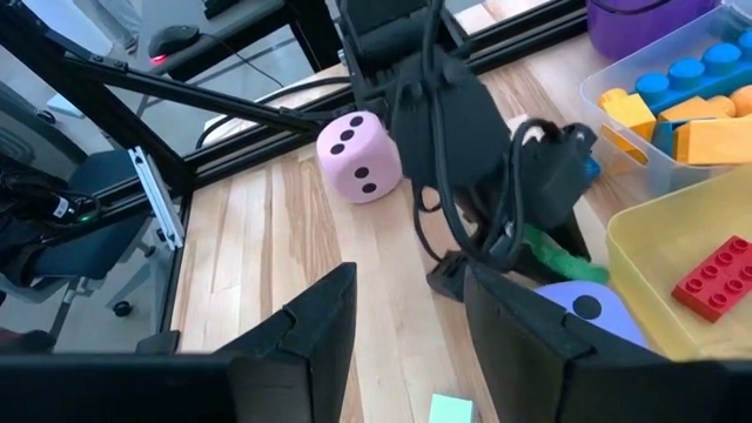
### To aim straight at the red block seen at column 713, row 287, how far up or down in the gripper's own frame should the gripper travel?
Down 9.6 cm.

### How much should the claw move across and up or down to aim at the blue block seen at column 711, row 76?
Right 30.1 cm, up 5.1 cm.

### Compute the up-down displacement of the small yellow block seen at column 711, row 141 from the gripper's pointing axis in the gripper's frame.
Up 0.9 cm.

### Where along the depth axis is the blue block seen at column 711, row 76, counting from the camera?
35.5 cm.

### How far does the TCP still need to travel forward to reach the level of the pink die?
31.7 cm.

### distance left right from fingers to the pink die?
Left 3.4 cm.

